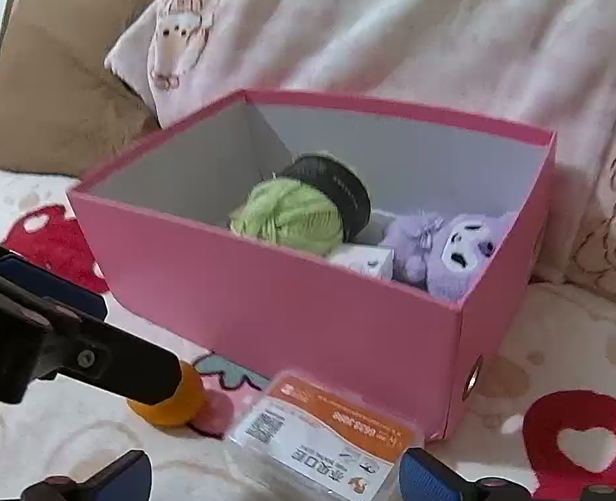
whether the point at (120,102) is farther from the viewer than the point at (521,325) yes
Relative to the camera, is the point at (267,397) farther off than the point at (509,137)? no
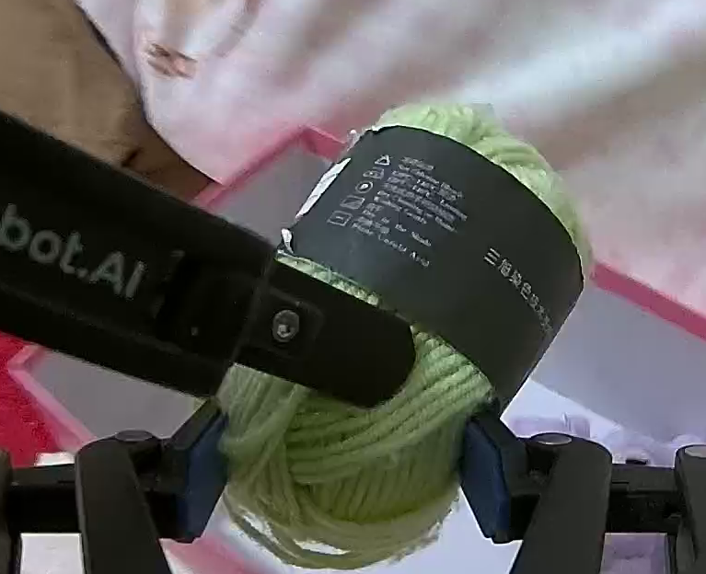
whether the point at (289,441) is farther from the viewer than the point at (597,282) no
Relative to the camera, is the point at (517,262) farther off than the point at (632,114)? no
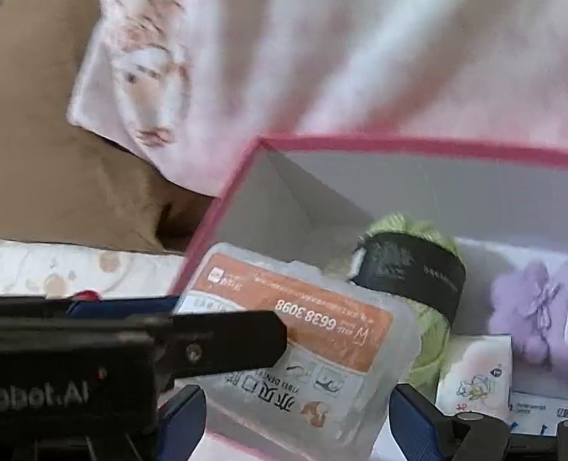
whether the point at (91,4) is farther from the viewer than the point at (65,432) yes
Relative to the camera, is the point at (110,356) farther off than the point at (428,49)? no
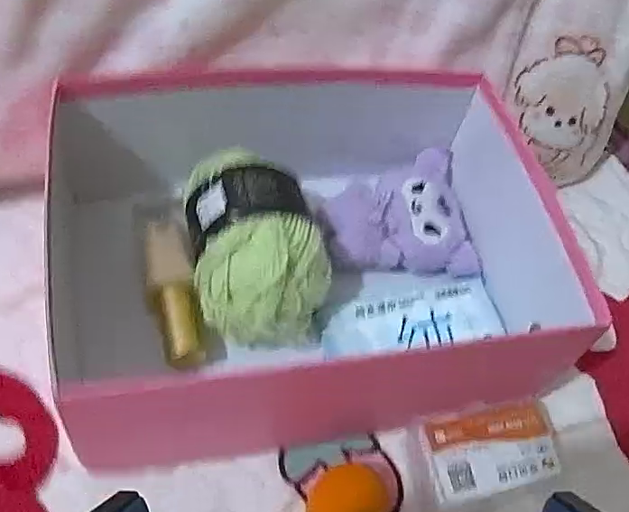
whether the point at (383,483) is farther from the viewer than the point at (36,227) no
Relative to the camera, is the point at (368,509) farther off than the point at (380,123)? no
